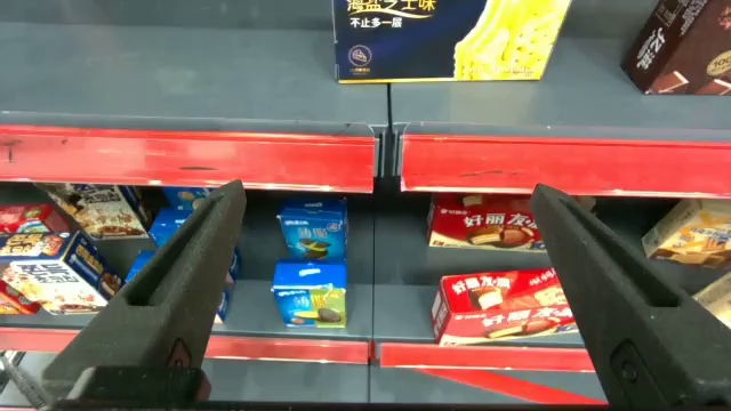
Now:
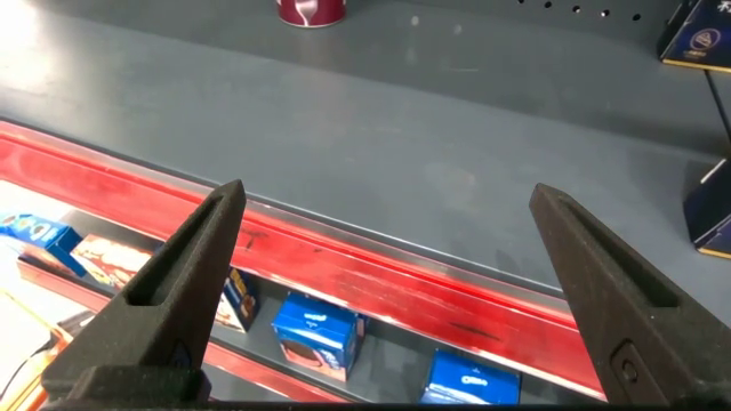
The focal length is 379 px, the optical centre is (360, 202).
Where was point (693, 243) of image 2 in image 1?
[339, 79]
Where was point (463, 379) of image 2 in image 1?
[302, 276]
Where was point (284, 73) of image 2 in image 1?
[34, 33]
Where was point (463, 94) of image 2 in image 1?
[192, 25]
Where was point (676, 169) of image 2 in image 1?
hidden
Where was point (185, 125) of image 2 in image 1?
out of view
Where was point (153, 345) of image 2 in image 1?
on the gripper
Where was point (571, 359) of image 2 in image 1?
[264, 165]
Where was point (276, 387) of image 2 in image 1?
hidden
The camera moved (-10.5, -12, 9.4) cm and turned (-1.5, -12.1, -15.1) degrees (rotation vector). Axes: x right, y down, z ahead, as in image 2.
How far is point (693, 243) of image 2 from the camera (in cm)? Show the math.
Match in image 1: (339, 79)
Lens distortion: small
Without the rotation = (339, 79) rotated by (1.5, 12.1, 15.1) degrees = (454, 75)
Shift in x = 454 - 693 = -239 px
Pixels from centre = 454 - 360 = 94 px
Depth = (focal length * move right - pixels from centre * move ahead) / shift = (379 * (-10.5) - 94 * 9.4) / (-239) = (-3979.5 - 883.6) / (-239) = -4863.1 / (-239) = 20.3 cm
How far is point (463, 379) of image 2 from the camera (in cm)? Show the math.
Match in image 1: (302, 276)
Lens distortion: small
Without the rotation = (302, 276) rotated by (1.5, 12.1, 15.1) degrees = (366, 258)
Shift in y = 258 - 379 = -121 px
Pixels from centre = 258 - 202 = 56 px
Depth = (focal length * move down - pixels from centre * move ahead) / shift = (379 * (-12) - 56 * 9.4) / (-121) = (-4548 - 526.4) / (-121) = -5074.4 / (-121) = 41.9 cm
